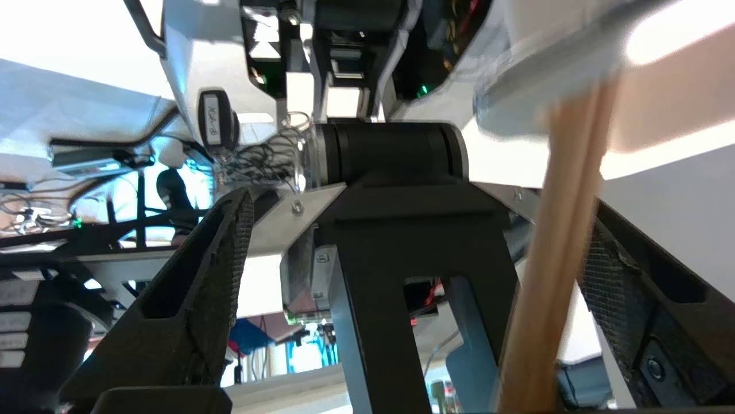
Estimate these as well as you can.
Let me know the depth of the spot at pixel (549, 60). 6.2 cm
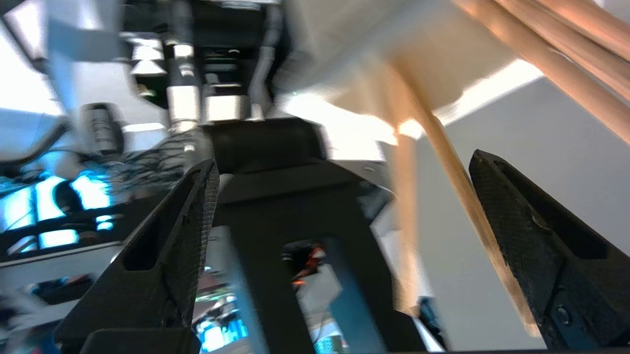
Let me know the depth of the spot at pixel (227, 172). 37.1 cm
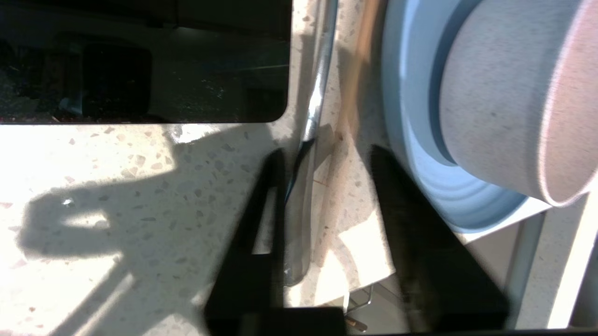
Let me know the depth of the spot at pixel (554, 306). 45.1 cm
